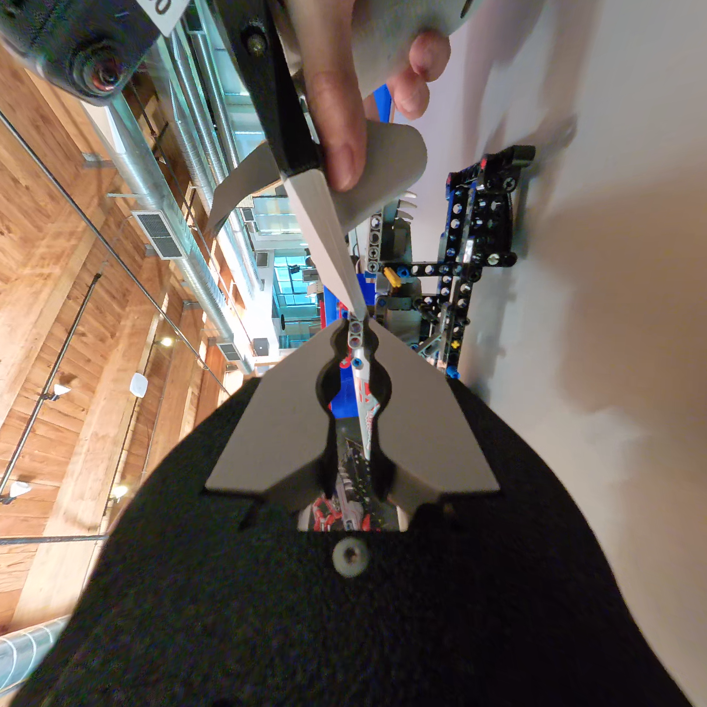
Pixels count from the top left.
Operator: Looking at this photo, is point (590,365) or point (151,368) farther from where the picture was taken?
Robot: point (151,368)
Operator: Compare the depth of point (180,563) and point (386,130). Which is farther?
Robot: point (386,130)
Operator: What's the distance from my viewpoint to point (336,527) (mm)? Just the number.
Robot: 355
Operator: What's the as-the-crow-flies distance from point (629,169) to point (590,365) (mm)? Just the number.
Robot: 65
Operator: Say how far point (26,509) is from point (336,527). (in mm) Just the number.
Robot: 3705
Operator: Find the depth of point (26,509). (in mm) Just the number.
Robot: 2537
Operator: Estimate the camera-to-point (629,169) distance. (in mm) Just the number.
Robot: 93
